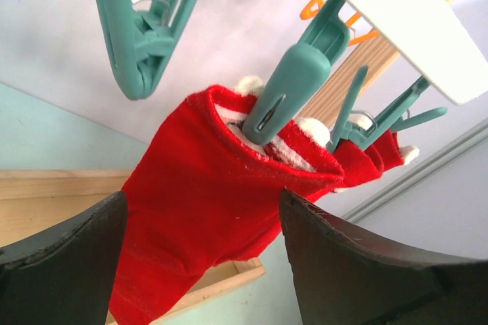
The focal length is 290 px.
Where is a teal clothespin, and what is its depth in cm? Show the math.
Pixel: (299, 76)
Endpoints: (250, 140), (340, 20)
Size in pixels = sqrt((340 - 250)^2 + (140 - 20)^2) = 150 px
Actual size: about 5.8 cm
Depth = focal length * actual size / size in pixels = 290 * 5.8 / 150 = 11.2 cm
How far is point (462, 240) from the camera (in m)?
0.633
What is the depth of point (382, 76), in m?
0.565
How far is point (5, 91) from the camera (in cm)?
52.2
